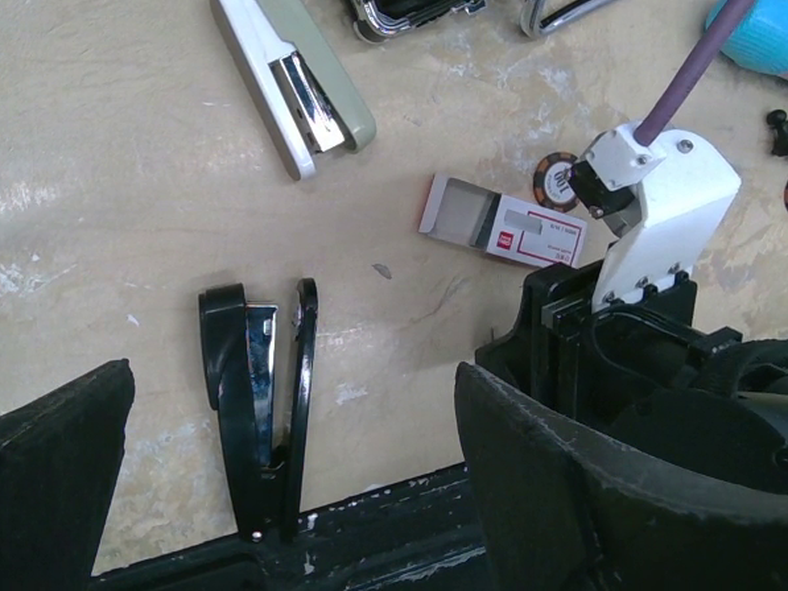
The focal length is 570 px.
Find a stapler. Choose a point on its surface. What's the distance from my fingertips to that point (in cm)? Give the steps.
Where the fingertips would meet: at (293, 372), depth ≈ 14.8 cm
Stapler: at (309, 102), depth ≈ 29.4 cm
Forward = object depth - fingertip depth = 29.4 - 14.8 = 14.6 cm
Right of the fingertips ≈ 0.0 cm
Down from the fingertips ≈ -11.6 cm
Total distance = sqrt(forward^2 + right^2 + down^2) = sqrt(14.6^2 + 0.0^2 + (-11.6)^2) = 18.6 cm
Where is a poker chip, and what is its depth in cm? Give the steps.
Location: (555, 194)
Edge pixels: (554, 210), (556, 153)
Span in pixels = sqrt((556 - 554)^2 + (210 - 153)^2) = 57 px
Real span ≈ 3.7 cm
Depth = focal length * real span / span in pixels = 570 * 3.7 / 57 = 37.0 cm
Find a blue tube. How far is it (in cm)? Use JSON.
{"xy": [783, 44], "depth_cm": 35.6}
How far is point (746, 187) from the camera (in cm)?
41.6
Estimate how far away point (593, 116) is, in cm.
37.1
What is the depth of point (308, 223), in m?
0.329
